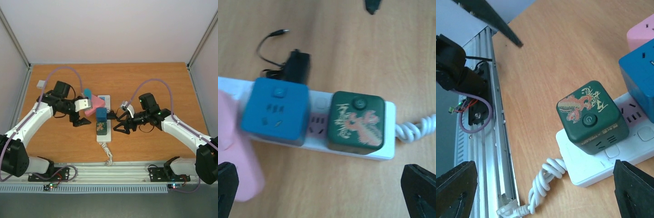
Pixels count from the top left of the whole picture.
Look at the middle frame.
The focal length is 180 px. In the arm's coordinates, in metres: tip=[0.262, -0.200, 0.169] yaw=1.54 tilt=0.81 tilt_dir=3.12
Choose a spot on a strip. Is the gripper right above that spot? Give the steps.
Strip: at (389, 138)
Going straight down, the gripper lands at: (320, 175)
Offset right in the image ≈ 0.089 m
Offset up in the image ≈ 0.045 m
Image right, in the arm's axes = (cos(yaw), sin(yaw)) = (cos(1.54), sin(1.54)) = (0.031, 1.000)
Image up, in the arm's axes = (-sin(yaw), cos(yaw)) = (-1.000, 0.031)
Move = offset right × image right + offset up × image up = 0.089 × (0.031, 1.000) + 0.045 × (-1.000, 0.031) = (-0.042, 0.090) m
New position = tip + move = (0.262, -0.200) + (-0.042, 0.090) = (0.220, -0.110) m
Length of the move = √((-0.042)² + 0.090²) = 0.099 m
Lined up (within 0.02 m)? 0.099 ≥ 0.02, so no
